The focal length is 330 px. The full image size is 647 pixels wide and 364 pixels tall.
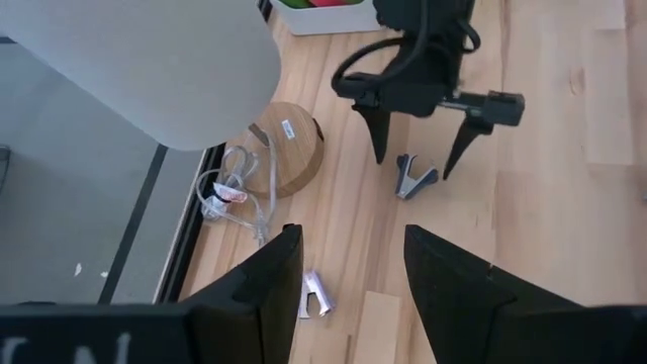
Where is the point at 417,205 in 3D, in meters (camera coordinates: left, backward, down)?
(-0.112, -0.404, 0.025)

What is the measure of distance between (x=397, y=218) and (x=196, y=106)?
0.261 metres

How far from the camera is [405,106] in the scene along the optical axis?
0.945 ft

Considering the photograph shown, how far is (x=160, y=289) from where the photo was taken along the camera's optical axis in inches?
17.21

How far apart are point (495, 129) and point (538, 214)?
11.6 cm

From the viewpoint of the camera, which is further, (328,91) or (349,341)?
(328,91)

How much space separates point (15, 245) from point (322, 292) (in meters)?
2.267

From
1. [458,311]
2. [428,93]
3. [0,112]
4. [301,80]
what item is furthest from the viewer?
[0,112]

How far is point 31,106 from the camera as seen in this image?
2.246m

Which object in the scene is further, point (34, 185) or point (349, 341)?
point (34, 185)

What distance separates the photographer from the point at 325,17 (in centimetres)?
51.0

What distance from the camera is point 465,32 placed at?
285mm

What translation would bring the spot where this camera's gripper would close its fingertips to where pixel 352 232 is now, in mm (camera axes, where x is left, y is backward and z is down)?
(-23, -305, 40)

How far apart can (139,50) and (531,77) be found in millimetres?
446

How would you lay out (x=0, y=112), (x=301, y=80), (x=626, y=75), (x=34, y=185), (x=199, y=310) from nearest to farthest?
(x=199, y=310) < (x=626, y=75) < (x=301, y=80) < (x=34, y=185) < (x=0, y=112)

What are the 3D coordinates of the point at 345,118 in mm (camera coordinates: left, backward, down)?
(-28, -477, -97)

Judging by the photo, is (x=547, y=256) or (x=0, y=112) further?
(x=0, y=112)

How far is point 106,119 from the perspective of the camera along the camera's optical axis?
1998mm

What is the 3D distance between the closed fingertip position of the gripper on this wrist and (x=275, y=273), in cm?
4.4

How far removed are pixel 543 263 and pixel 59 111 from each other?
2763 mm

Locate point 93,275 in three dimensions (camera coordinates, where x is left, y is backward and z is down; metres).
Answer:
(1.151, -1.602, 0.447)

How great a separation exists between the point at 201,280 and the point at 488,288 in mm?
447

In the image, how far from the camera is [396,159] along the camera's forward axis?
1.423 feet

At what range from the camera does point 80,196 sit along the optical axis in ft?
5.976

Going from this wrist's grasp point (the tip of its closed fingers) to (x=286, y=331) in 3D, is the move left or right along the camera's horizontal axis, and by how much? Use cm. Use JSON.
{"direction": "left", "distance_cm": 2.0}

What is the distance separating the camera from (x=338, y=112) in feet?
1.588

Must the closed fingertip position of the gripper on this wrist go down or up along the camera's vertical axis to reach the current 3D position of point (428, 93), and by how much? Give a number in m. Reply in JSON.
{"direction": "up", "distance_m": 0.095}
